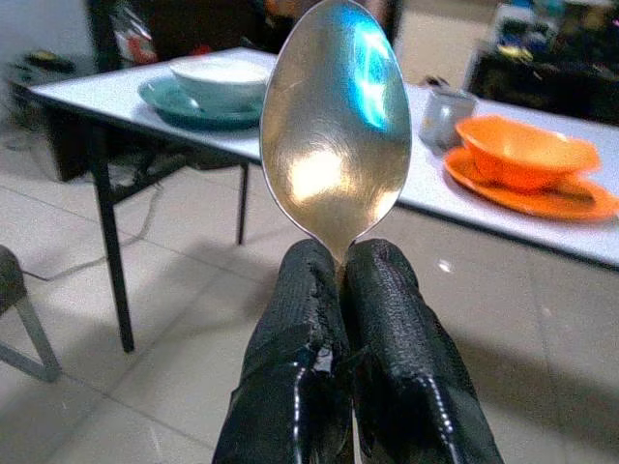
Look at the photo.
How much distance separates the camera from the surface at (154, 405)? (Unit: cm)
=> 88.8
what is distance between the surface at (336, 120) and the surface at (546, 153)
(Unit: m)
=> 0.553
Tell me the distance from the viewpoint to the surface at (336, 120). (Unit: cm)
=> 11.4
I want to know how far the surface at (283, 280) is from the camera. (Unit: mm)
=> 76
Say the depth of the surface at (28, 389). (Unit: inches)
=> 35.0
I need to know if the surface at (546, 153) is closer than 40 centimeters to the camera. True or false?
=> False.
